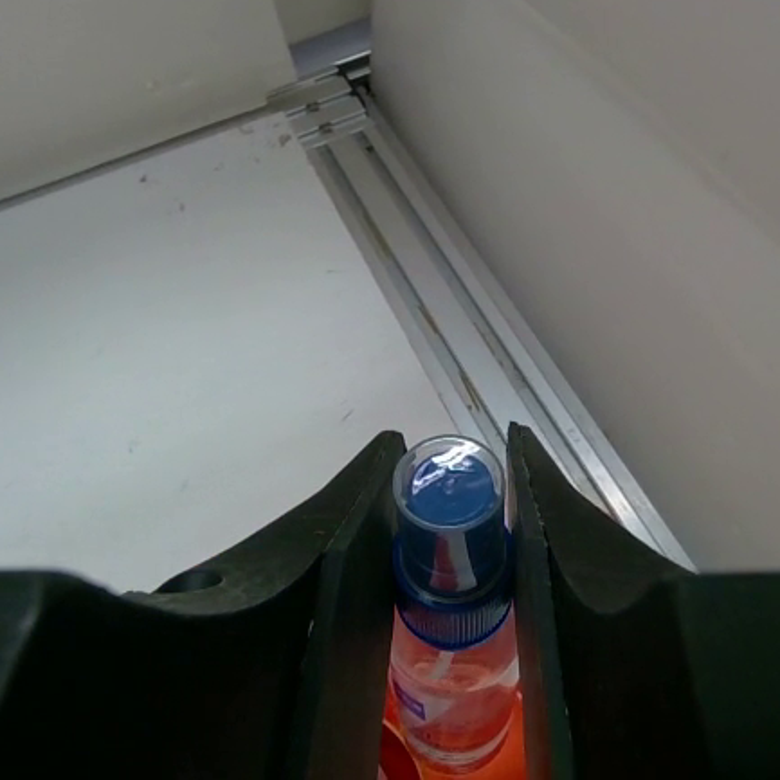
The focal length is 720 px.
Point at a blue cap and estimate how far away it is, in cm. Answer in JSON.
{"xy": [453, 541], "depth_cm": 10.9}
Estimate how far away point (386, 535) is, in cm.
11.0
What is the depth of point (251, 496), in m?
0.37
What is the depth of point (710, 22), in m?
0.25
